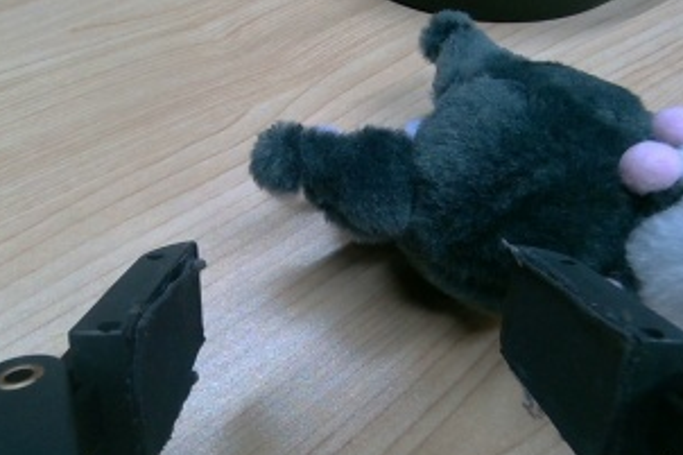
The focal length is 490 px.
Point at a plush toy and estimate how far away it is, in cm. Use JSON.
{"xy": [509, 170], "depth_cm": 10.2}
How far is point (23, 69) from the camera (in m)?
0.204
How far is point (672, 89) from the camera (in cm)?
18.4
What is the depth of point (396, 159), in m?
0.117
